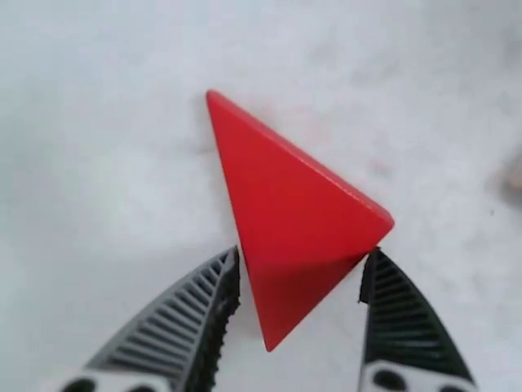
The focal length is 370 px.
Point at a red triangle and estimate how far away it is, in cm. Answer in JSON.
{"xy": [307, 226], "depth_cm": 12.1}
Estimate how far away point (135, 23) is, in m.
0.11
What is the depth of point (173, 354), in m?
0.08
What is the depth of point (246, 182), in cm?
11.7
